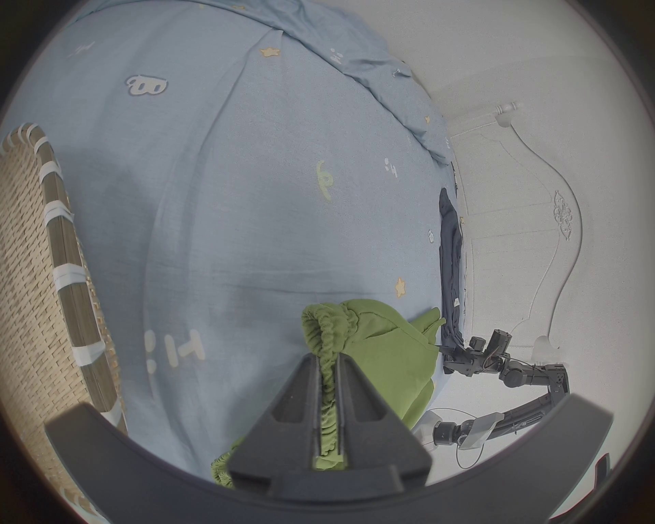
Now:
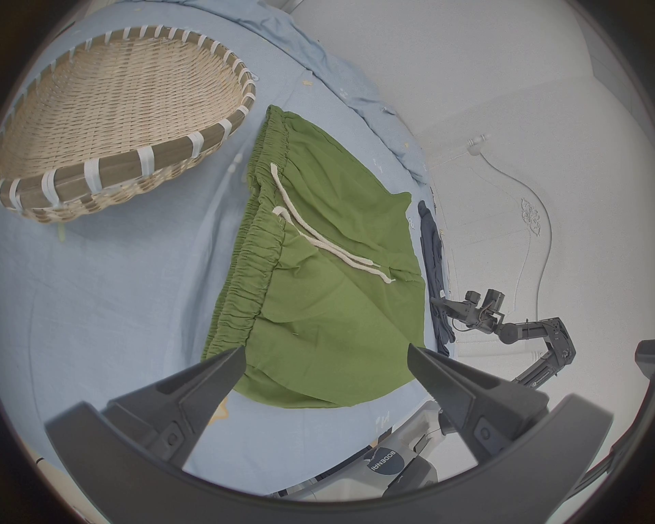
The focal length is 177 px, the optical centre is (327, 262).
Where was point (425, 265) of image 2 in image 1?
[442, 282]
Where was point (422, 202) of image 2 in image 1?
[443, 191]
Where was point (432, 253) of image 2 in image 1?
[451, 260]
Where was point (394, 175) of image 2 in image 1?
[412, 169]
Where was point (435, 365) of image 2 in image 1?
on the gripper
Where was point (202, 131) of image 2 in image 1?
moved
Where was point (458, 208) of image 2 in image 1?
[482, 191]
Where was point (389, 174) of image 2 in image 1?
[406, 173]
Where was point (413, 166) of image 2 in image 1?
[435, 146]
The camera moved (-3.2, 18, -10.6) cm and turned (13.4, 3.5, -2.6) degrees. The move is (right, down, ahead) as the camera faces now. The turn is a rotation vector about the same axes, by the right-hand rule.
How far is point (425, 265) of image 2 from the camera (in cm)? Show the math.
Same point in image 1: (442, 282)
Lens distortion: too large to triangulate
Depth by eye ≈ 59.1 cm
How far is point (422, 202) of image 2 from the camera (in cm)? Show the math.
Same point in image 1: (443, 191)
Lens distortion: too large to triangulate
Depth by eye ≈ 76.7 cm
